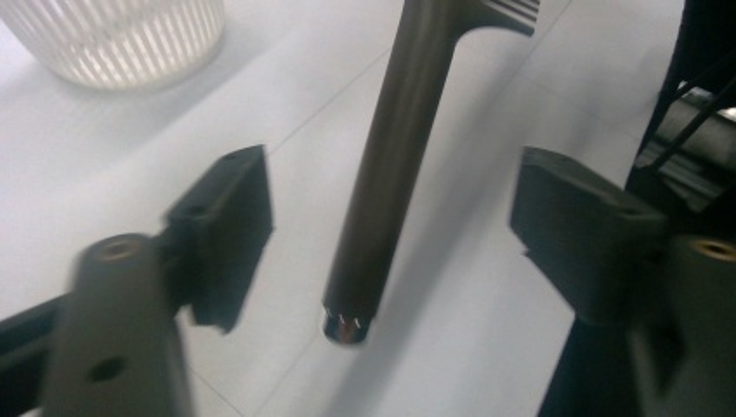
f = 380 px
Operator: Looking at this photo, what's the depth of point [544, 91]? Roughly is fine. Write numbers in words.
Robot: Thirty centimetres
Operator: Out of point [14, 165] and point [334, 369], which one is the farther away?
Robot: Point [14, 165]
Operator: Is point [61, 191] further away from the camera than point [120, 289]? True or false?
Robot: True
